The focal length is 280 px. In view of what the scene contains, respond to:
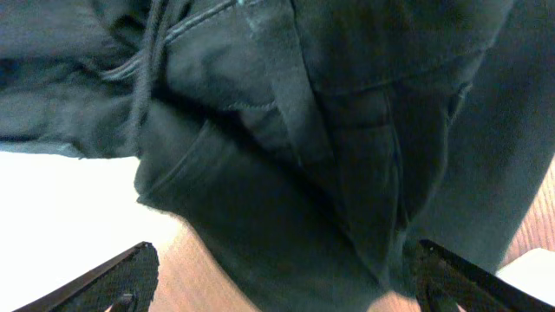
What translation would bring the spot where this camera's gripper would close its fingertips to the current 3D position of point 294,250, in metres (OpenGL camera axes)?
(0.007, -0.006, -0.023)

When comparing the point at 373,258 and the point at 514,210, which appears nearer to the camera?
the point at 373,258

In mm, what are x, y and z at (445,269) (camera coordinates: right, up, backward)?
(43, -29, -73)

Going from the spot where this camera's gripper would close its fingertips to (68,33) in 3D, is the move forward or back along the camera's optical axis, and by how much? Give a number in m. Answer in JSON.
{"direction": "back", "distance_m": 0.020}

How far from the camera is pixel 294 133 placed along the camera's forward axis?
0.334 ft

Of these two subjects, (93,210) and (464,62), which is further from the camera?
(93,210)

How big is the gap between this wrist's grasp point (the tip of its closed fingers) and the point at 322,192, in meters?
0.033

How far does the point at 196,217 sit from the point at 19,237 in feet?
0.338

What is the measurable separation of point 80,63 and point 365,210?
111mm

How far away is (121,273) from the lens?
7.8 cm

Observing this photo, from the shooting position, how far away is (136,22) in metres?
0.082

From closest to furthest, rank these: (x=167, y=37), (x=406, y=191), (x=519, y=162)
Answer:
(x=167, y=37)
(x=406, y=191)
(x=519, y=162)

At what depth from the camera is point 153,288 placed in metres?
0.097

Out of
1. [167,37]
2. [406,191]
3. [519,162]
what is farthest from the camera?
[519,162]

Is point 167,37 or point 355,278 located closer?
point 167,37

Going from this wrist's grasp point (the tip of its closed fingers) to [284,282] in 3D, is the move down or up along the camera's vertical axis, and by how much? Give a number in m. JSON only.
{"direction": "down", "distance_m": 0.023}

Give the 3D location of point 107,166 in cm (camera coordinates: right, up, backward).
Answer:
(-8.7, -0.5, -14.2)

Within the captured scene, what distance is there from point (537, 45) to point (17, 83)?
198 mm

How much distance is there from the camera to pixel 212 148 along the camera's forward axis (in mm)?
98

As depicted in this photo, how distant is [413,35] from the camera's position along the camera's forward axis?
0.095 meters

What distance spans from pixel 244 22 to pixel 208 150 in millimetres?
43

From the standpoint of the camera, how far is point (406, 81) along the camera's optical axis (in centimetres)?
10.0

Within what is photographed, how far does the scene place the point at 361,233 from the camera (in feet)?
0.381

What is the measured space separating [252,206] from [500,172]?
122 millimetres

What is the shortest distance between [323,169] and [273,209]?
0.082ft

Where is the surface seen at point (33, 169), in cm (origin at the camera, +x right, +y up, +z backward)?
(-11.9, -0.6, -13.4)

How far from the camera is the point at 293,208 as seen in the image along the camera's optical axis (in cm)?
11.4
